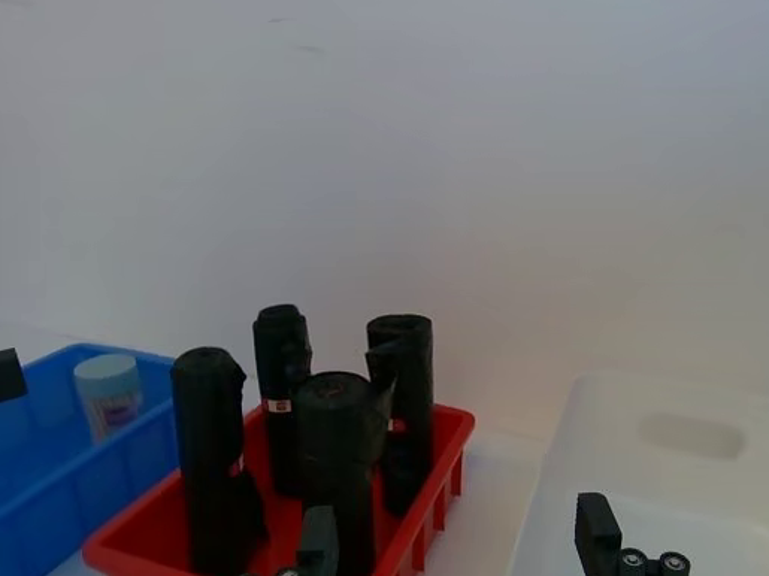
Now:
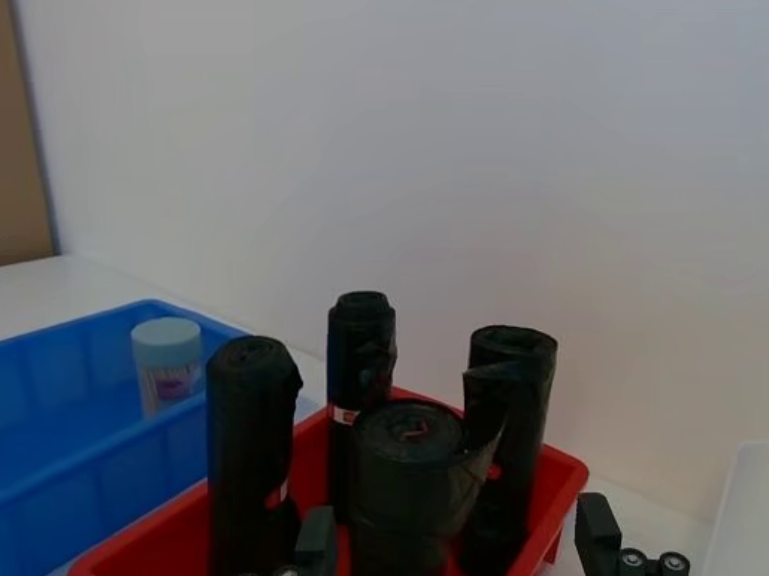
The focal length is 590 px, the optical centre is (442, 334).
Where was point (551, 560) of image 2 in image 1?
[457, 492]
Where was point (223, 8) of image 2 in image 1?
[110, 78]
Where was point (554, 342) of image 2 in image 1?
[429, 320]
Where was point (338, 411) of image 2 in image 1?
[271, 403]
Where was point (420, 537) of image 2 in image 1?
[349, 463]
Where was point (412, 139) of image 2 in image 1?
[298, 177]
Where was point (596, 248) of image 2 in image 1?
[457, 248]
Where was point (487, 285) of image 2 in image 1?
[377, 289]
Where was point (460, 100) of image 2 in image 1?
[333, 143]
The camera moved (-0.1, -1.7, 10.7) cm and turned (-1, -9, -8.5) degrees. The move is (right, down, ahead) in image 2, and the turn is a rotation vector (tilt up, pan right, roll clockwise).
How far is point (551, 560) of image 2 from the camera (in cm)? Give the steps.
Same point in image 1: (457, 492)
Lens distortion: small
Without the rotation = (457, 492) rotated by (1, 9, 8.5) degrees = (527, 490)
Disparity in y = 490 − 560 = -70 px
Pixels from centre = 490 − 334 = 156 px
Depth = (focal length × move down − pixels from centre × move ahead) / disparity = (590 × (-1.7) − 156 × 10.7) / (-70) = (-1003 − 1669.2) / (-70) = -2672.2 / (-70) = 38.2 cm
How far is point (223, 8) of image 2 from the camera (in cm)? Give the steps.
Same point in image 1: (110, 78)
Lens distortion: small
Without the rotation = (110, 78) rotated by (1, 9, 8.5) degrees = (259, 46)
Disparity in y = 46 − 8 = 38 px
Pixels from centre = 46 − 334 = -288 px
Depth = (focal length × move down − pixels from centre × move ahead) / disparity = (590 × (-1.7) − (-288) × 10.7) / 38 = (-1003 − (-3081.6)) / 38 = 2078.6 / 38 = 54.7 cm
